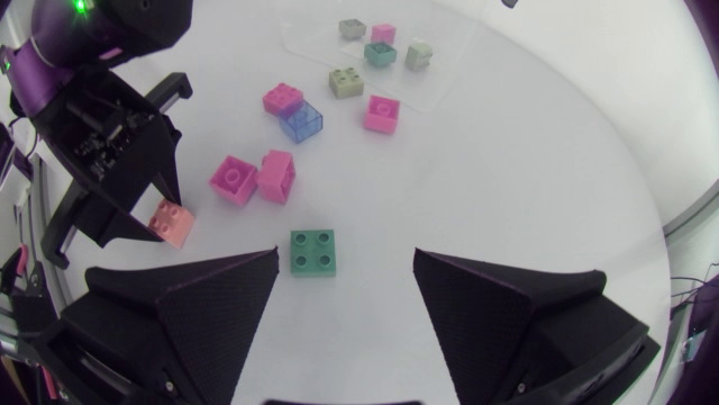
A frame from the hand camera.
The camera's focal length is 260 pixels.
depth reading for the green brick = 7 inches
